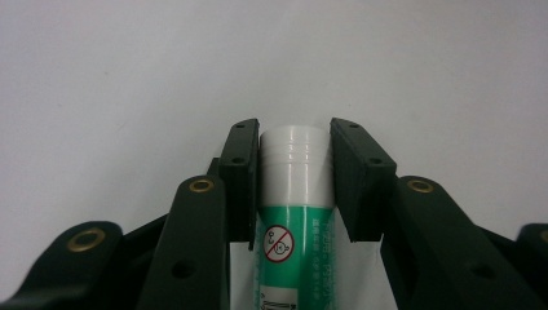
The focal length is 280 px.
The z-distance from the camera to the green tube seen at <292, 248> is 7.3 cm.
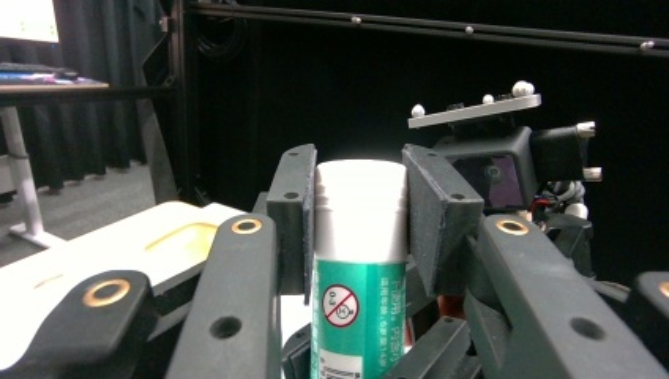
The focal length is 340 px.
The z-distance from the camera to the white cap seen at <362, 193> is 8.4 cm.
